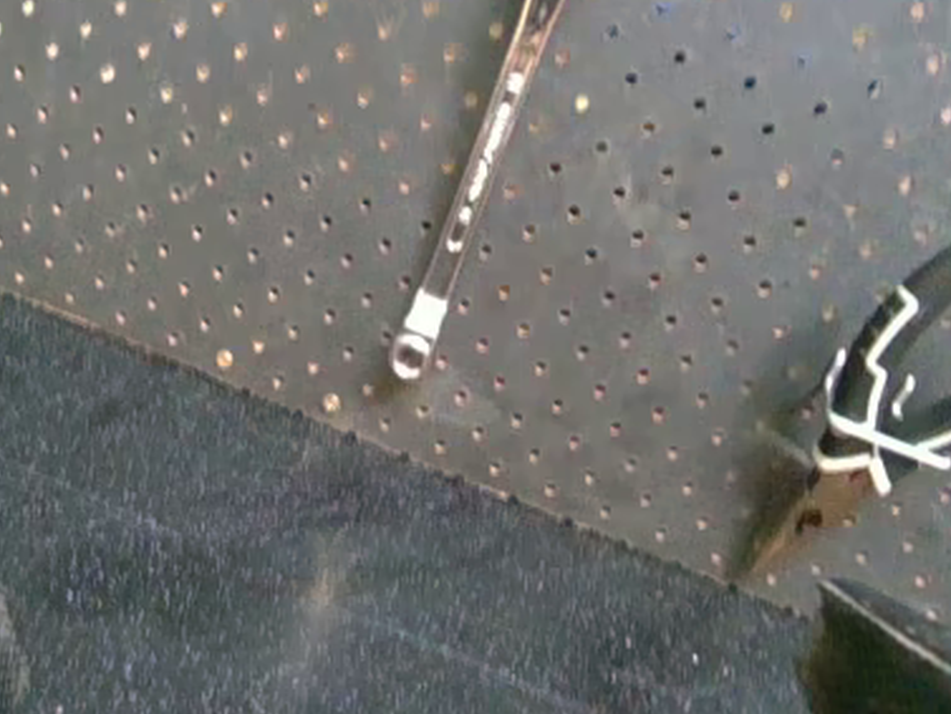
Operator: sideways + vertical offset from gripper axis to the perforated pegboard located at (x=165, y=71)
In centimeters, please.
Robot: Left 10.8 centimeters, up 2.4 centimeters.
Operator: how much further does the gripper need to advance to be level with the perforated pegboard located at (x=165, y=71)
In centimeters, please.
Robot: 26.2 centimeters.
